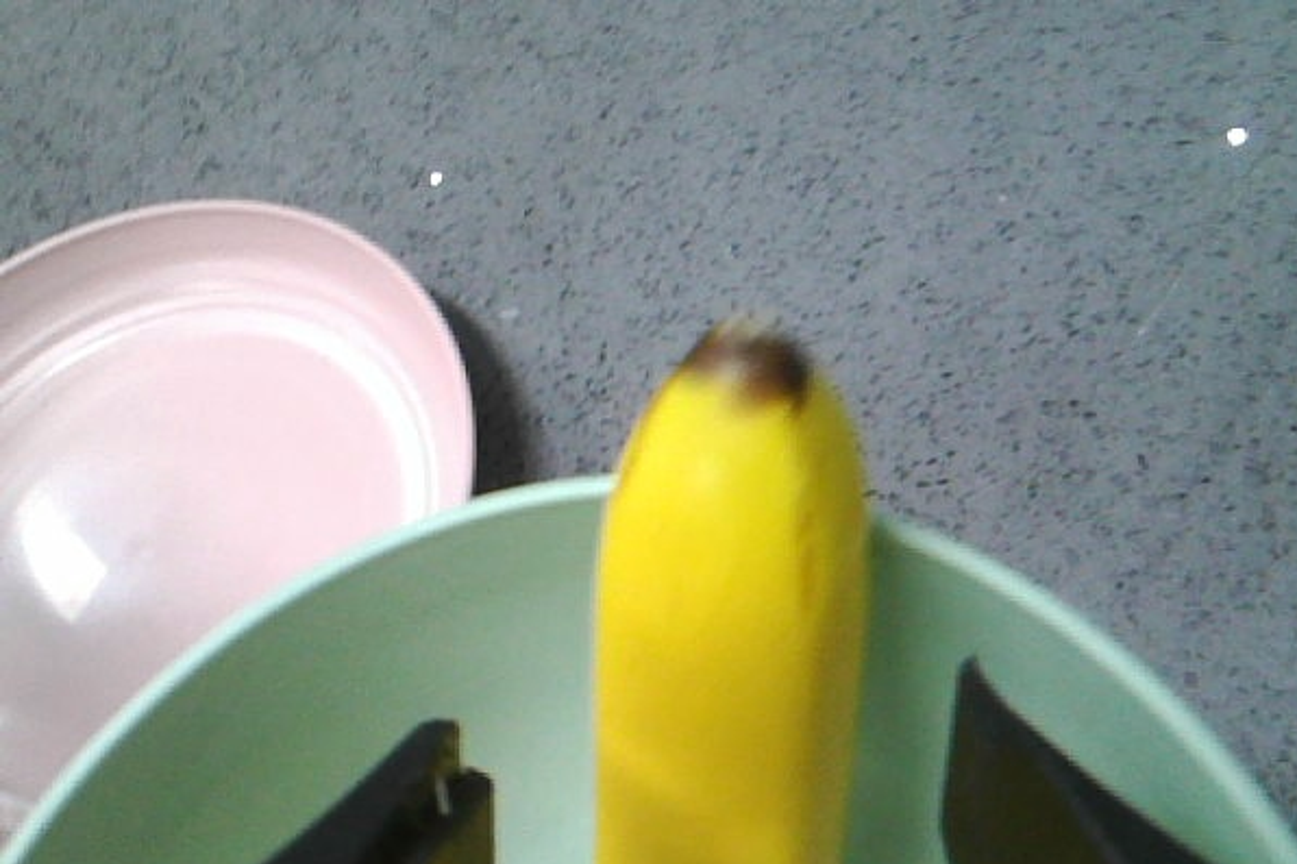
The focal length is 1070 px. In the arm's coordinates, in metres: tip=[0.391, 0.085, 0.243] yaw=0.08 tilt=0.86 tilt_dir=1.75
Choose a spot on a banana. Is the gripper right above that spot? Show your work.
Banana: at (730, 656)
Going straight down, the gripper lands at: (748, 858)
Error right in the picture ≈ 0.001 m
Error up in the picture ≈ 0.020 m
Picture right, in the arm's axes = (cos(yaw), sin(yaw)) = (cos(0.08), sin(0.08)) = (0.997, 0.080)
Picture up, in the arm's axes = (-sin(yaw), cos(yaw)) = (-0.080, 0.997)
Move = error right × picture right + error up × picture up = 0.001 × (0.997, 0.080) + 0.020 × (-0.080, 0.997) = (-0.001, 0.020) m
New position = tip + move = (0.391, 0.085) + (-0.001, 0.020) = (0.390, 0.105) m
Length of the move = √((-0.001)² + 0.020²) = 0.02002 m
Lined up (within 0.02 m)? 0.02002 ≥ 0.02, so no
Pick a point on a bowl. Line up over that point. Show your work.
Bowl: at (264, 721)
Going straight down, the gripper lands at: (748, 858)
Error right in the picture ≈ -0.084 m
Error up in the picture ≈ 0.028 m
Picture right, in the arm's axes = (cos(yaw), sin(yaw)) = (cos(0.08), sin(0.08)) = (0.997, 0.080)
Picture up, in the arm's axes = (-sin(yaw), cos(yaw)) = (-0.080, 0.997)
Move = error right × picture right + error up × picture up = -0.084 × (0.997, 0.080) + 0.028 × (-0.080, 0.997) = (-0.086, 0.021) m
New position = tip + move = (0.391, 0.085) + (-0.086, 0.021) = (0.305, 0.106) m
Length of the move = √((-0.086)² + 0.021²) = 0.089 m
Lined up before moving (within 0.02 m)? 0.089 ≥ 0.02, so no
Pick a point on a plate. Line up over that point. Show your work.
Plate: at (199, 416)
Going straight down, the gripper lands at: (748, 858)
Error right in the picture ≈ -0.161 m
Error up in the picture ≈ 0.143 m
Picture right, in the arm's axes = (cos(yaw), sin(yaw)) = (cos(0.08), sin(0.08)) = (0.997, 0.080)
Picture up, in the arm's axes = (-sin(yaw), cos(yaw)) = (-0.080, 0.997)
Move = error right × picture right + error up × picture up = -0.161 × (0.997, 0.080) + 0.143 × (-0.080, 0.997) = (-0.172, 0.130) m
New position = tip + move = (0.391, 0.085) + (-0.172, 0.130) = (0.219, 0.215) m
Length of the move = √((-0.172)² + 0.130²) = 0.216 m
Lined up before moving (within 0.02 m)? 0.216 ≥ 0.02, so no
